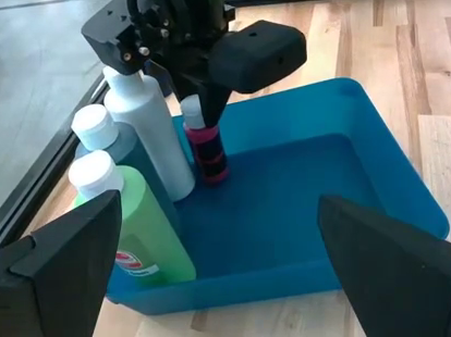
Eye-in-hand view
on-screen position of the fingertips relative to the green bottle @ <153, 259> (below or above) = above
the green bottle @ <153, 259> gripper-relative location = 1.4 inches to the left / 4.2 inches down / 4.3 inches forward
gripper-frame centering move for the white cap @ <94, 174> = 2.6 inches to the left / 1.2 inches down
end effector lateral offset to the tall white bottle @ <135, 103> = 2.1 inches to the left
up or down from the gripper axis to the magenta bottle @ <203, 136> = down
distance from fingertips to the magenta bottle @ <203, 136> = 9.0 inches
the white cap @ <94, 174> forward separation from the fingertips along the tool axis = 3.5 inches
